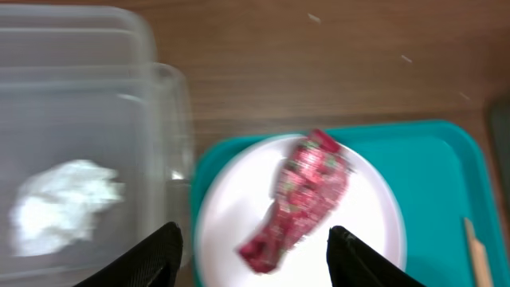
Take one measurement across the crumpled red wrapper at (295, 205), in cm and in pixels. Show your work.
Real size: about 13.3 cm
Edges: (253, 269), (337, 143)
Size in the image = sqrt((337 - 253)^2 + (269 - 143)^2) = 151 px
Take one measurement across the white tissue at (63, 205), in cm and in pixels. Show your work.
Real size: about 5.9 cm
Edges: (51, 168), (76, 241)
Size in the image = sqrt((76 - 51)^2 + (241 - 168)^2) = 77 px
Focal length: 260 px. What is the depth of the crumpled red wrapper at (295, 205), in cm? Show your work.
Distance from the camera = focal length * real size / size in the image = 260 * 13.3 / 151 = 22.9 cm
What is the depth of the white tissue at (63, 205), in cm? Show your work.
Distance from the camera = focal length * real size / size in the image = 260 * 5.9 / 77 = 19.9 cm
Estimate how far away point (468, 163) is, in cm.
27.6
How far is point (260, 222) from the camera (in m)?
0.243
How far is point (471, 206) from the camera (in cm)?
27.3
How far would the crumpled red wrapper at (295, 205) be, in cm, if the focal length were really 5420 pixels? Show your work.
Distance from the camera = focal length * real size / size in the image = 5420 * 13.3 / 151 = 477.4 cm
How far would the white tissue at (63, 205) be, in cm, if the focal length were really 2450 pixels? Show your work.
Distance from the camera = focal length * real size / size in the image = 2450 * 5.9 / 77 = 187.7 cm
